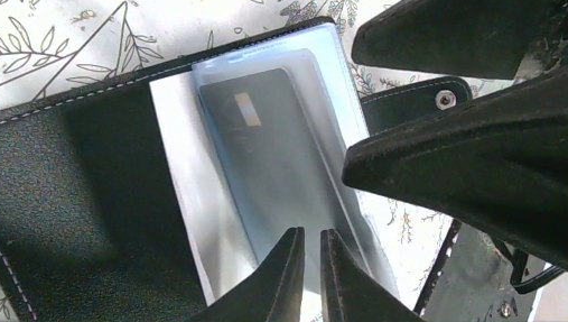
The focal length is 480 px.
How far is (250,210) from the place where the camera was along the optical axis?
18.2 centimetres

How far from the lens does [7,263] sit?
0.139 metres

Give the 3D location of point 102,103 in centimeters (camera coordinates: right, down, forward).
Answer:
(-5.7, -1.8, 15.7)

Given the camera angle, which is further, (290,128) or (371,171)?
(290,128)

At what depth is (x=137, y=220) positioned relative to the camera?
0.163 m

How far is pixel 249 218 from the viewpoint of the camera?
184 mm

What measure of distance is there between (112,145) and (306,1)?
0.353ft

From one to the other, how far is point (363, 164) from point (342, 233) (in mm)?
44

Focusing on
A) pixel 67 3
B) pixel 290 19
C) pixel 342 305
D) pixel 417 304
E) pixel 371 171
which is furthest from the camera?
pixel 417 304

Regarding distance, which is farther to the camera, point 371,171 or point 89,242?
point 89,242

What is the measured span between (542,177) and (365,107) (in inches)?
5.20

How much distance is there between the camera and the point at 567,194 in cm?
10.2

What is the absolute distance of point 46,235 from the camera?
0.146 meters

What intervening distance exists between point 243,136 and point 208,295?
0.061 m

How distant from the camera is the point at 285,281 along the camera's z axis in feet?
0.329

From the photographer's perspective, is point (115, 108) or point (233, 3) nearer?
point (115, 108)

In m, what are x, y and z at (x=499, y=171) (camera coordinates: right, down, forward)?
(0.049, 0.002, 0.107)

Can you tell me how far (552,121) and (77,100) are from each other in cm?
13.1

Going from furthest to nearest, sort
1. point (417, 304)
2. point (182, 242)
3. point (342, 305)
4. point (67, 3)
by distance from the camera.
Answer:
point (417, 304) → point (182, 242) → point (67, 3) → point (342, 305)

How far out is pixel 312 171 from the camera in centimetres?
15.5

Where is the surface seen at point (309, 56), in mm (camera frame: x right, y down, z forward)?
(8, -32, 147)

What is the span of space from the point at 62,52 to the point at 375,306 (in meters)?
0.122

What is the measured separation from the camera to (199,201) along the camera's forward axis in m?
0.177
